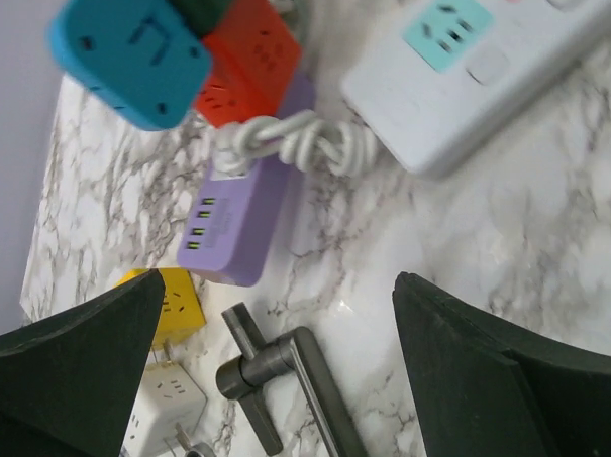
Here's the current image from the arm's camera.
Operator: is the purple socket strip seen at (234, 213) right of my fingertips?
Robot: no
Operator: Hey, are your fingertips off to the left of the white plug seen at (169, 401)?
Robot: no
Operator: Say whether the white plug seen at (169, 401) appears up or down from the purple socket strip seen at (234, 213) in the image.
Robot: down
